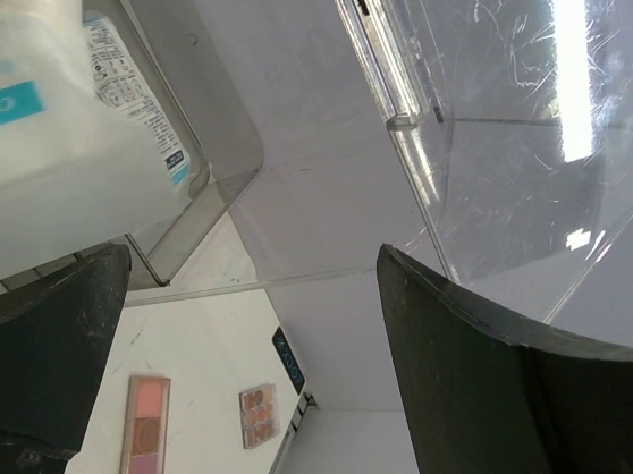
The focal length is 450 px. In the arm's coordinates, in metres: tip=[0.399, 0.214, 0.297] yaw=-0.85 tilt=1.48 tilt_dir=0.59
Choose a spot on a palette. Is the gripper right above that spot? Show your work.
Palette: pixel (145, 433)
Going straight down, the gripper lands: left of the picture
Error right in the picture: about 0.216 m
Error up in the picture: about -0.038 m
Picture right, in the arm's axes = (cos(yaw), sin(yaw)) = (cos(-0.85), sin(-0.85)) = (0.660, -0.751)
Picture up, in the arm's axes = (-sin(yaw), cos(yaw)) = (0.751, 0.660)
Move = error right * picture right + error up * picture up = 0.216 * (0.660, -0.751) + (-0.038) * (0.751, 0.660) = (0.114, -0.187) m
Target = tip + move = (0.399, 0.214) + (0.114, -0.187) = (0.513, 0.027) m
Length of the move = sqrt(0.114^2 + (-0.187)^2) = 0.219 m
Lined up (within 0.02 m)? 0.219 >= 0.02, so no
